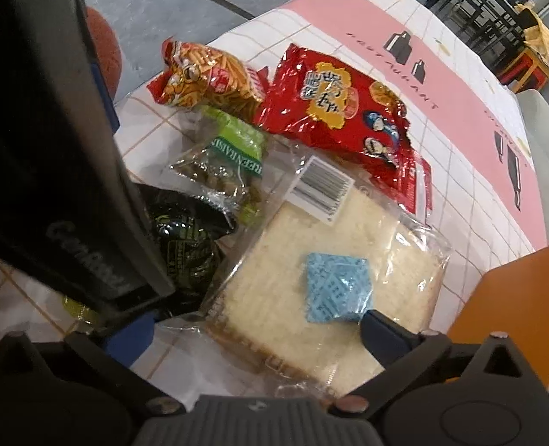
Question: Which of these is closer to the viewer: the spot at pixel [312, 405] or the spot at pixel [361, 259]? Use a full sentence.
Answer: Comparing how far the spot at pixel [312, 405] and the spot at pixel [361, 259] are from the camera, the nearer is the spot at pixel [312, 405].

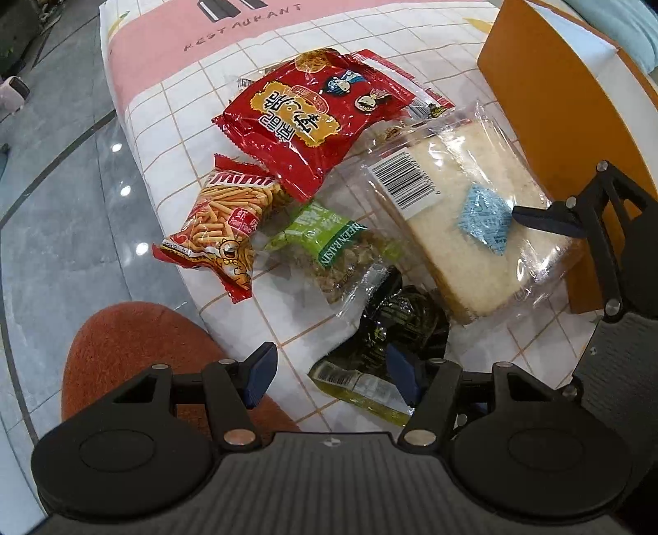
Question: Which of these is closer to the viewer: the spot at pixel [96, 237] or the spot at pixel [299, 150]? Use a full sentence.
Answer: Comparing how far the spot at pixel [96, 237] and the spot at pixel [299, 150] are from the camera, the nearer is the spot at pixel [299, 150].

